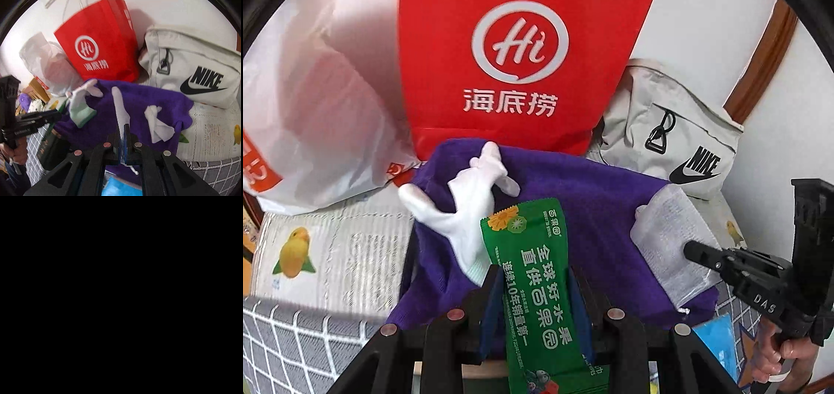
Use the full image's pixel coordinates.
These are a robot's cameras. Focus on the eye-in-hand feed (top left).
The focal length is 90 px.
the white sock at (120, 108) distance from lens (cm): 14
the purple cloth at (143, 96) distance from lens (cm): 24
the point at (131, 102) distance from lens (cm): 25
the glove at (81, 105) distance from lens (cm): 27
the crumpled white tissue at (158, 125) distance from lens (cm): 17
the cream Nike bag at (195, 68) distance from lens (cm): 14
